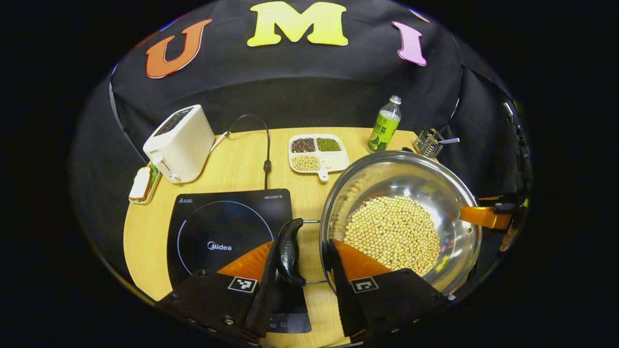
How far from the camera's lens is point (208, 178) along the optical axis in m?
0.344

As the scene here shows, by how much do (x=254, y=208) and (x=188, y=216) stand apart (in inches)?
5.62

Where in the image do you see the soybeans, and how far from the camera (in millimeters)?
[394, 232], 194 millimeters

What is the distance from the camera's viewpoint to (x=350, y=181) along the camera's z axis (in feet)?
0.655

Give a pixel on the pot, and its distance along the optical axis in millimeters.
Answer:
[434,193], 209 millimeters

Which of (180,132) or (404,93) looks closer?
(180,132)

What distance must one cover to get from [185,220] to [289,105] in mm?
523

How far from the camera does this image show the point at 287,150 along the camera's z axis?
1.359 ft

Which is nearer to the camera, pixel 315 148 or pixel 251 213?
pixel 251 213

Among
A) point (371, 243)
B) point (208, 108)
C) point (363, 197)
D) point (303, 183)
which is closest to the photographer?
point (371, 243)

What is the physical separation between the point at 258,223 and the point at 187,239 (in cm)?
14.8

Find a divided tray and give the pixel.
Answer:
(333,162)

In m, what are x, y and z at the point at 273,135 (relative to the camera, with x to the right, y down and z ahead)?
(-0.106, -0.148, 0.467)

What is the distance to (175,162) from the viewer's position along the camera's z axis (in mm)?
265

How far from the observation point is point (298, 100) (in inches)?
20.00

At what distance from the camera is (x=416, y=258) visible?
0.157 m

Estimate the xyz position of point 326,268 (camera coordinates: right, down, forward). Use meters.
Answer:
(0.016, 0.093, 0.113)

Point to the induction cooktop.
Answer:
[223,227]

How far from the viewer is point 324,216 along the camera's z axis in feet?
0.503

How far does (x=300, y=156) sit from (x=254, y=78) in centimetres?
36.0

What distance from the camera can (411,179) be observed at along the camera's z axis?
0.225m
